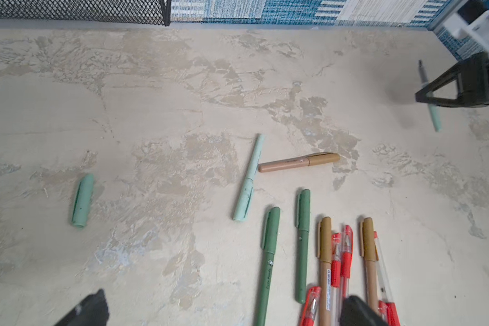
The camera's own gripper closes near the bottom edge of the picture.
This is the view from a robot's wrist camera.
The distance separating the cap near (82, 200) from the fingertips is 0.256 m.
